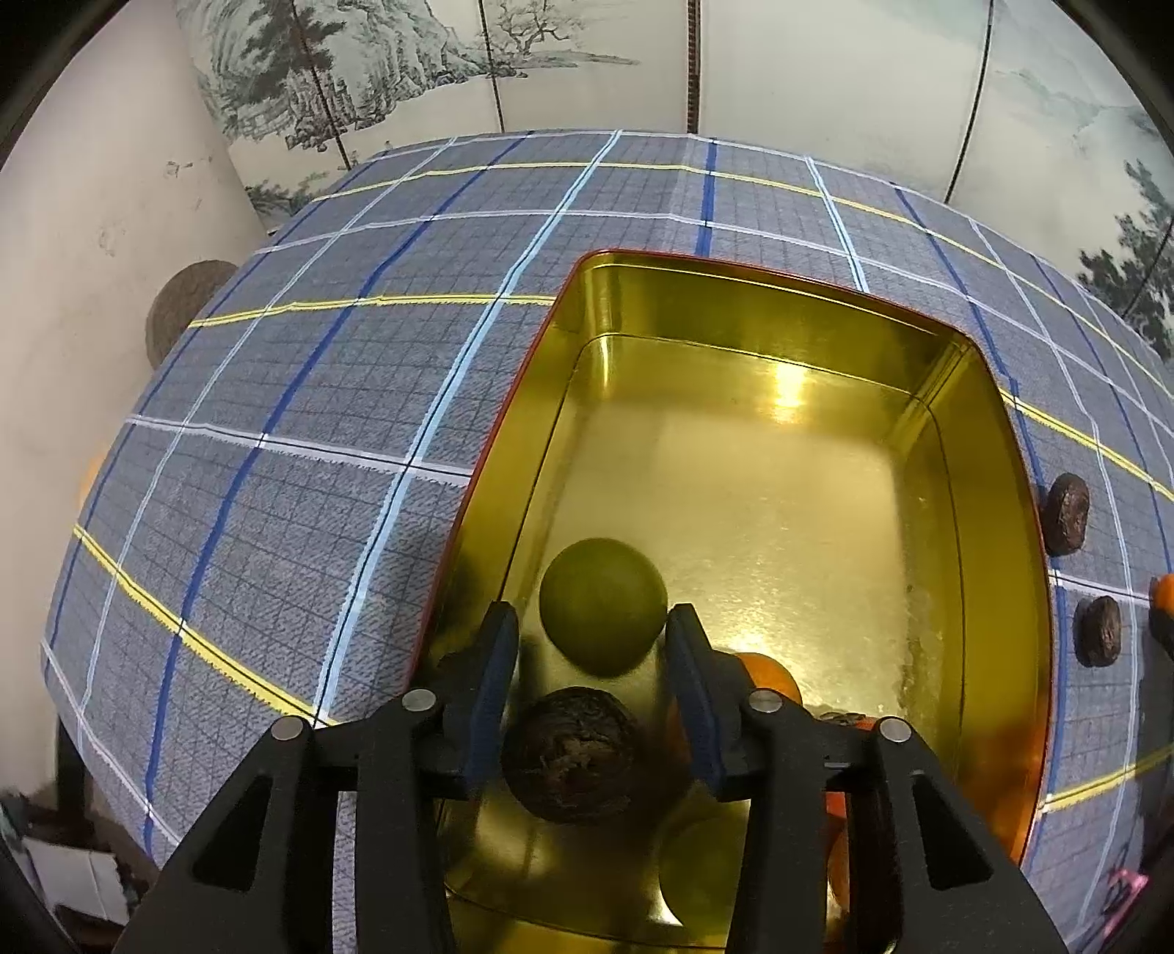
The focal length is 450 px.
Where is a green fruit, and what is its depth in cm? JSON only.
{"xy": [601, 597], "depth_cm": 9.7}
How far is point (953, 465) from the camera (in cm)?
14.9
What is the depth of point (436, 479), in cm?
17.3
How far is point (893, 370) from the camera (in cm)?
16.6
